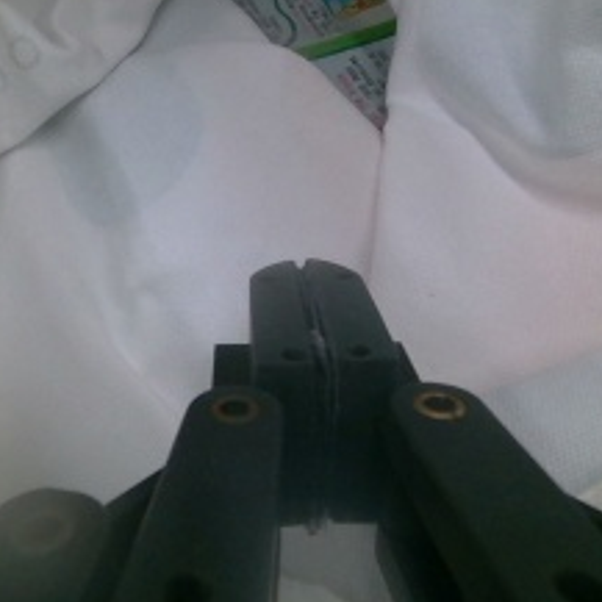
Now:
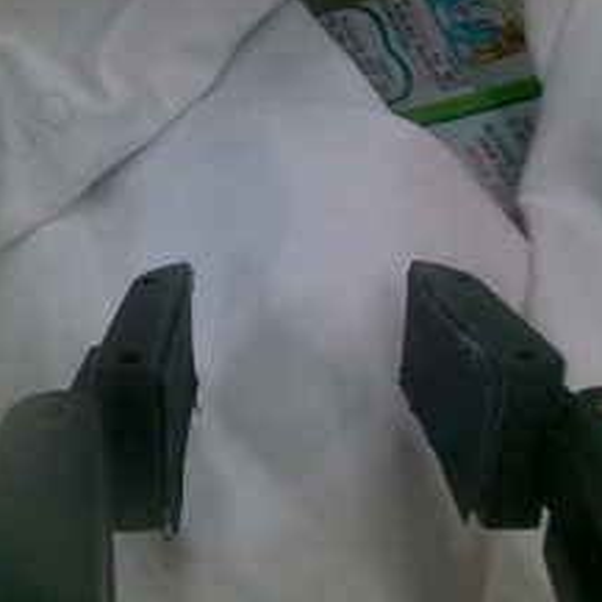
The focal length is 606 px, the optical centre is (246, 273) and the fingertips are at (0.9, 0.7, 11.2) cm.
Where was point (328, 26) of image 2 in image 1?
out of view
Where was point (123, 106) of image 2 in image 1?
[75, 53]
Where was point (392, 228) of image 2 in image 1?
[283, 143]
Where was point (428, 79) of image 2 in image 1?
[309, 29]
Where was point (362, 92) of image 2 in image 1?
[258, 42]
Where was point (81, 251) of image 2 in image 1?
[46, 172]
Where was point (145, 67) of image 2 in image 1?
[88, 30]
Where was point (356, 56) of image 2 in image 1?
[254, 16]
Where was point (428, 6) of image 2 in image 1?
out of view
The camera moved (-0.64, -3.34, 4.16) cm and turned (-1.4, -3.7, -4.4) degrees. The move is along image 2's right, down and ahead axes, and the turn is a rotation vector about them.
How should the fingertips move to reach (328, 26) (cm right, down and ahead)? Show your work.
Same point in image 1: out of view, so can't triangulate
Depth ≈ 16.4 cm
Right of the camera = (x - centre x) × depth / focal length = (328 - 246) × 16.4 / 606 = 2.2 cm
Down from the camera = (y - centre y) × depth / focal length = (26 - 273) × 16.4 / 606 = -6.7 cm
From the fingertips = (right, down, depth) - fingertips = (2.2, -6.7, 16.4) - (0.9, 0.7, 11.2) = (1.3, -7.4, 5.2) cm
Between the fingers? no
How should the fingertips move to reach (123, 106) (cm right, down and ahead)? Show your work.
Same point in image 1: (75, 53)
Lens distortion: small
Corrected for the turn = (75, 53) rotated by (1.4, 3.7, 4.4) degrees = (133, 29)
Disparity in y = 29 - 106 = -77 px
Pixels from centre = 29 - 273 = -244 px
Depth = (focal length × move down - pixels from centre × move ahead) / disparity = (606 × (-3.34) - (-244) × 4.16) / (-77) = (-2024.04 - (-1015.04)) / (-77) = -1009 / (-77) = 13.1 cm
Right of the camera = (x - centre x) × depth / focal length = (123 - 246) × 13.1 / 606 = -2.7 cm
Down from the camera = (y - centre y) × depth / focal length = (106 - 273) × 13.1 / 606 = -3.6 cm
From the fingertips = (right, down, depth) - fingertips = (-2.7, -3.6, 13.1) - (0.9, 0.7, 11.2) = (-3.6, -4.3, 1.9) cm
Between the fingers? no
